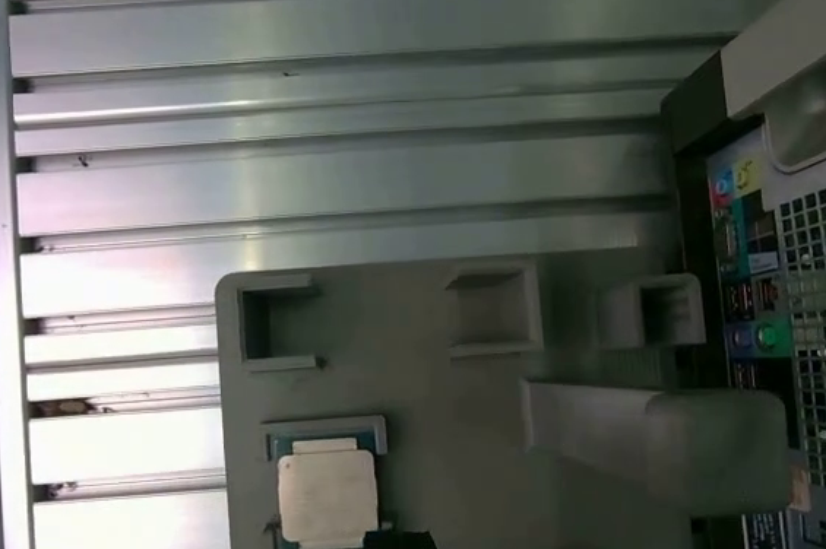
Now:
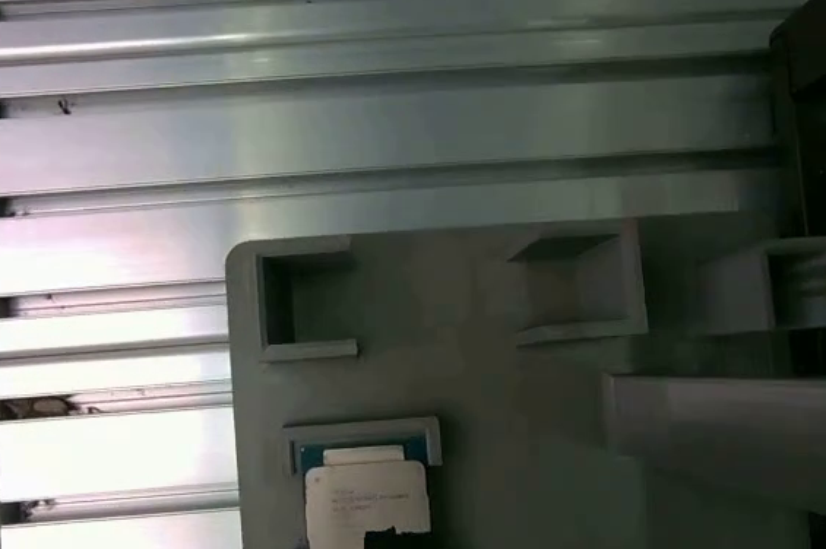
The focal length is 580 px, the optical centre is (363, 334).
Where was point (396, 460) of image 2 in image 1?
[351, 450]
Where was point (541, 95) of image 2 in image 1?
[474, 151]
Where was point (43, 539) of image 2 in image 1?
[67, 514]
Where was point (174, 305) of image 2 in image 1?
[173, 325]
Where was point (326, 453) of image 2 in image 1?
[295, 444]
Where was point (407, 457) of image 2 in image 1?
[359, 447]
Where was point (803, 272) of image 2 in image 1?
[673, 300]
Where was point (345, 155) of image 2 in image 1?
[313, 202]
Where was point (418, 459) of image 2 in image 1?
[368, 449]
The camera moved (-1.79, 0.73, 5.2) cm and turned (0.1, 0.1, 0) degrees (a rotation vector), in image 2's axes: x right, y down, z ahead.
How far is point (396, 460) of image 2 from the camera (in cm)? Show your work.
Same point in image 1: (351, 450)
Lens distortion: small
With the camera's turn undone = (351, 450) rotated by (-0.1, -0.1, 0) degrees = (350, 451)
Parallax in x = 350 - 396 = -46 px
Pixels from centre = 350 - 363 = -13 px
Depth = (focal length * move right - pixels from centre * move ahead) / parallax = (580 * (-1.79) - (-13) * 5.2) / (-46) = (-1038.2 - (-67.6)) / (-46) = -970.6 / (-46) = 21.1 cm
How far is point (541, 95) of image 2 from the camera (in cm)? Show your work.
Same point in image 1: (474, 151)
Lens distortion: small
With the camera's turn undone = (474, 151) rotated by (-0.1, -0.1, 0) degrees = (473, 152)
Parallax in x = 473 - 541 = -68 px
Pixels from centre = 473 - 363 = 110 px
Depth = (focal length * move right - pixels from centre * move ahead) / parallax = (580 * (-1.79) - 110 * 5.2) / (-68) = (-1038.2 - 572) / (-68) = -1610.2 / (-68) = 23.7 cm
